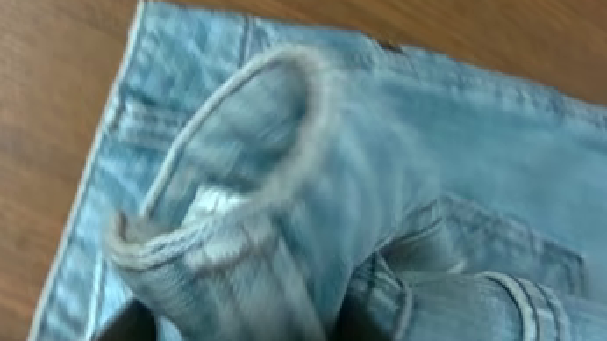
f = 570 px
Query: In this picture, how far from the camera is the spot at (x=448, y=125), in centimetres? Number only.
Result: 22.8
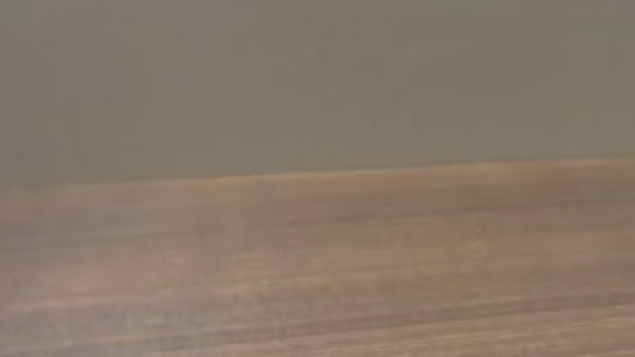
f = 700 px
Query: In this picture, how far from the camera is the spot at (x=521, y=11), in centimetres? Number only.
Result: 55.0
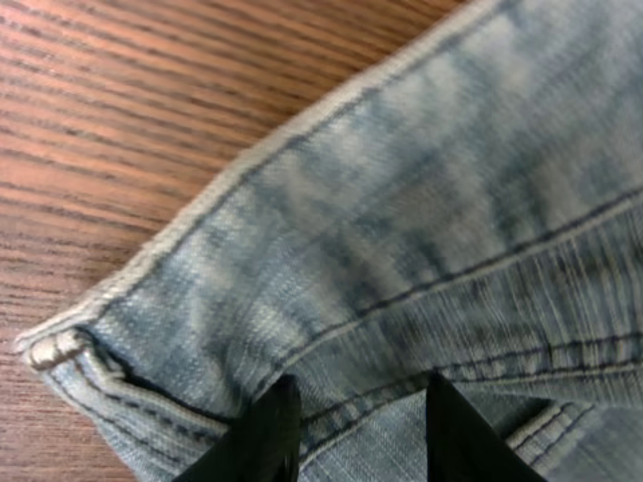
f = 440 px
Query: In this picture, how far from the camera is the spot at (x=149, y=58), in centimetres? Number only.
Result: 8.1
